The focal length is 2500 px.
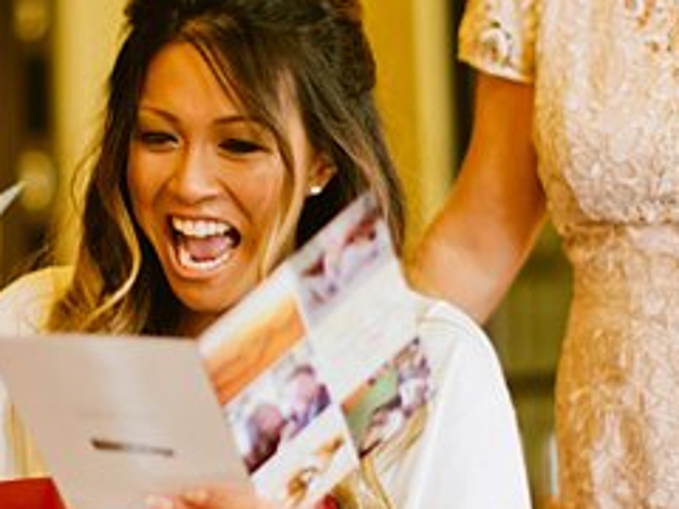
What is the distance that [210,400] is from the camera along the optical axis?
5.08 ft

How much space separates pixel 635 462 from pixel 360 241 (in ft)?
3.13

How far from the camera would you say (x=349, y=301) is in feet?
5.21

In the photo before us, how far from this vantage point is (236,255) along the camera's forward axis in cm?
211

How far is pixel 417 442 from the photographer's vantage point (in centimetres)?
200

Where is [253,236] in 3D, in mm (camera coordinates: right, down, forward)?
(-73, -16, 2104)

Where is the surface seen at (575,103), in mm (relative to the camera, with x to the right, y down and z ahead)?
(235, -151, 2481)

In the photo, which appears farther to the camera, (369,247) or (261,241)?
(261,241)

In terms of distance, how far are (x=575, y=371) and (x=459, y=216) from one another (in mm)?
264

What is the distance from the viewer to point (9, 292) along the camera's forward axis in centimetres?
229

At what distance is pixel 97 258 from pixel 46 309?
7 centimetres

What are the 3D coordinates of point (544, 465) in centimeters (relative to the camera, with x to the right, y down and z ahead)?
(52, 53, 637)

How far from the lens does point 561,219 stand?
8.34ft

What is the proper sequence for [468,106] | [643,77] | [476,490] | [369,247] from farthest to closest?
1. [468,106]
2. [643,77]
3. [476,490]
4. [369,247]

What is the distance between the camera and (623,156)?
243 cm

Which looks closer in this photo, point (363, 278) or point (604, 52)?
point (363, 278)

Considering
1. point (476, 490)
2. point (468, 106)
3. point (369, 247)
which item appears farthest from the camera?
point (468, 106)

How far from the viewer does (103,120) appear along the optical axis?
2.25 metres

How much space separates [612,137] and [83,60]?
5.07 m

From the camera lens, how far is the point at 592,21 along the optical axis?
8.31 feet

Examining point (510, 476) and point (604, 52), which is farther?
point (604, 52)

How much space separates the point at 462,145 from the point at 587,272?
452cm

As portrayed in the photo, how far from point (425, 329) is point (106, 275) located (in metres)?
0.33
